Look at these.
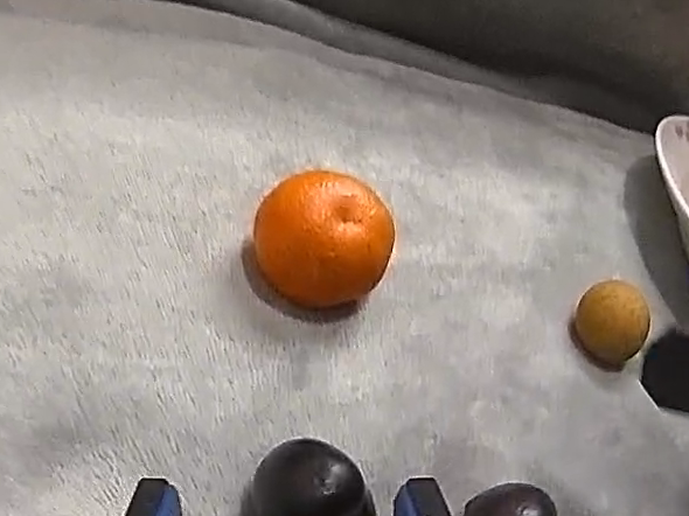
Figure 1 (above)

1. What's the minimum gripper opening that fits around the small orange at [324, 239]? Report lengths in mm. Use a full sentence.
Edge to edge, the small orange at [324, 239] spans 37 millimeters.
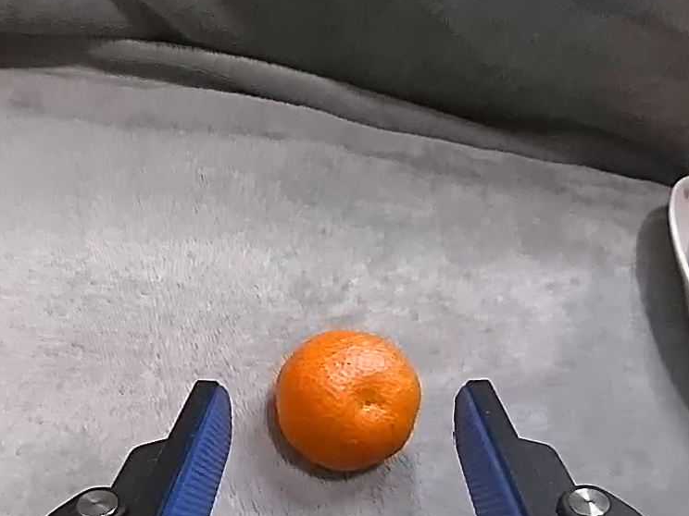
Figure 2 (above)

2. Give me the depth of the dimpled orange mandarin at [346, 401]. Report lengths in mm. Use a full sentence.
The z-distance from the camera to the dimpled orange mandarin at [346, 401] is 132 millimeters.
